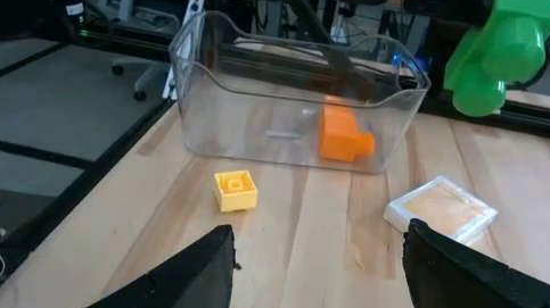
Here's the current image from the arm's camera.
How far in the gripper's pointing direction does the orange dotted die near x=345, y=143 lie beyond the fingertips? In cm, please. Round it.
Around 28 cm to go.
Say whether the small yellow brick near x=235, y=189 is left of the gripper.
Yes
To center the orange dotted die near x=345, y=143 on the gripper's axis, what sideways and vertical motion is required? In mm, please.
To line the gripper up with the orange dotted die near x=345, y=143 in its own frame, it should move 46 mm right and 43 mm down.
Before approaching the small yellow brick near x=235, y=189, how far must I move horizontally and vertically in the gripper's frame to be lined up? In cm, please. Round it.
It's 6 cm left and 7 cm down in the gripper's frame.
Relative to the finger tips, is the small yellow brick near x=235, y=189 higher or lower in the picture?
The small yellow brick near x=235, y=189 is higher in the picture.
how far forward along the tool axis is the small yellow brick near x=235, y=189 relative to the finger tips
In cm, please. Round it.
21 cm more.
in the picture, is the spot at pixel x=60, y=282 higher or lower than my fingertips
In the picture, the spot at pixel x=60, y=282 appears lower than the fingertips.
